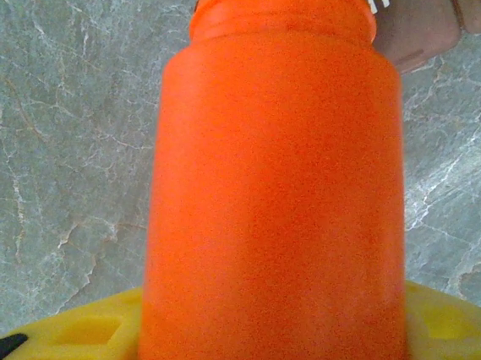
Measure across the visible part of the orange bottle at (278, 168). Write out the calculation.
Real span ≈ 4.9 cm
Endpoints: (155, 168), (401, 168)
Apparent span = 401 - 155 = 246 px
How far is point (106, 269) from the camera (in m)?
0.179
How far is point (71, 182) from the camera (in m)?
0.159
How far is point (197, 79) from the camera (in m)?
0.060
